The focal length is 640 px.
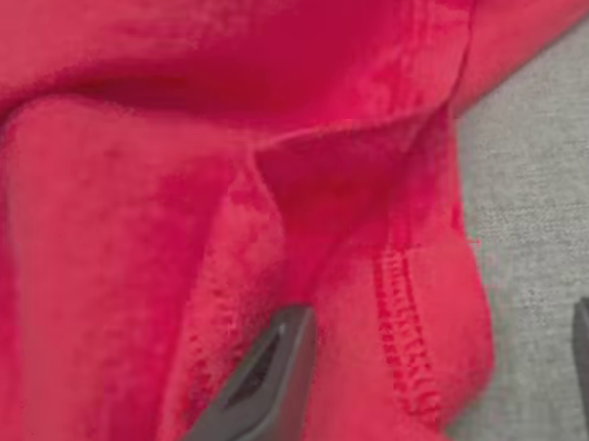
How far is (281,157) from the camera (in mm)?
119

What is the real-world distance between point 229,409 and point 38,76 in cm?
6.3

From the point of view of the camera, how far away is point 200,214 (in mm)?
114

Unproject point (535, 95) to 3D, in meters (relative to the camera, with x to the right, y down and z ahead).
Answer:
(0.057, -0.031, 0.149)

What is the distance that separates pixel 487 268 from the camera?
4.80 inches

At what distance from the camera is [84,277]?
0.340 ft

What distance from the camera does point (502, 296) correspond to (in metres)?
0.117

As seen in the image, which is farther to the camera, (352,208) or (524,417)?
(352,208)

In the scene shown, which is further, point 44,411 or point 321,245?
point 321,245

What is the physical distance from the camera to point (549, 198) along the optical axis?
0.422 feet

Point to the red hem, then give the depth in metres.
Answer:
(395, 354), 0.105 metres

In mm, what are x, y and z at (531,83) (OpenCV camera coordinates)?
(57, -34, 152)

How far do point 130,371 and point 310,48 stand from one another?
0.076 meters

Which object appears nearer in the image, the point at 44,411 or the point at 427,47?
the point at 44,411

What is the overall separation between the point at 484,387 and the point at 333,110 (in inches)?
2.69

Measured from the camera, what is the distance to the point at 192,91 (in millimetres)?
128

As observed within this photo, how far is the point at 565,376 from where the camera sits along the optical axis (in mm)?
105
